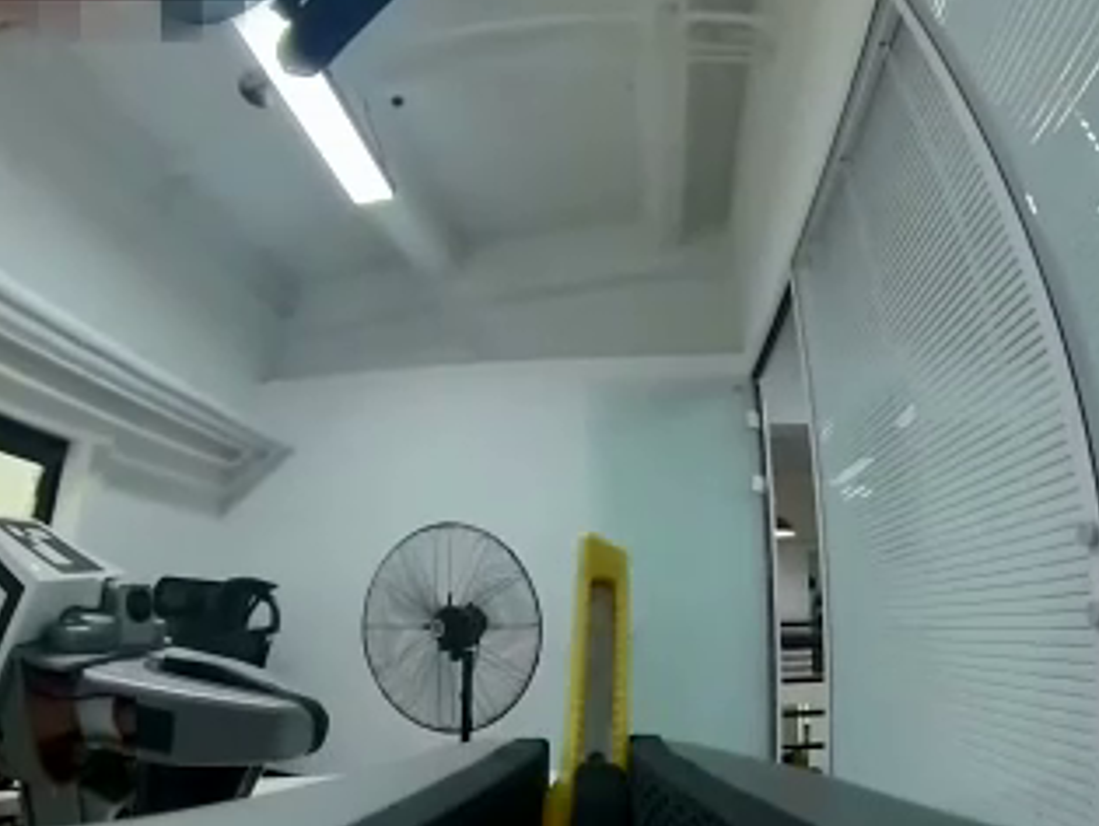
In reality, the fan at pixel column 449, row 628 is 0.73 meters wide.
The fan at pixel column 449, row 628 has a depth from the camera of 1.92 meters.
